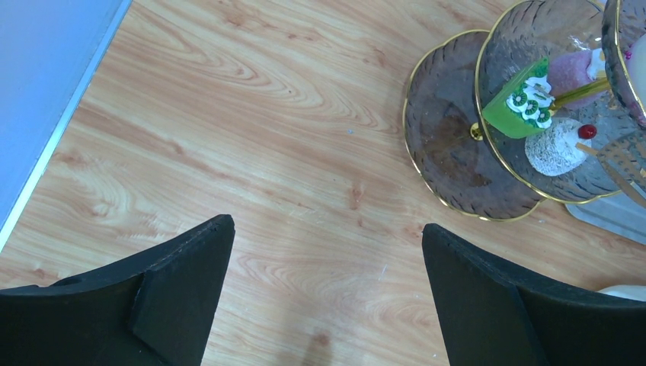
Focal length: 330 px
Input: Suppose the red cherry at (586, 130) moved straight down the image without any sideways drift. Would it end up in the right half of the frame?
Output: Yes.
Input: To grab the green cake, should the gripper head left or right in the camera's view?
Output: Right.
Input: Is the green cake closest to the left or right edge of the photo?
Output: Right.
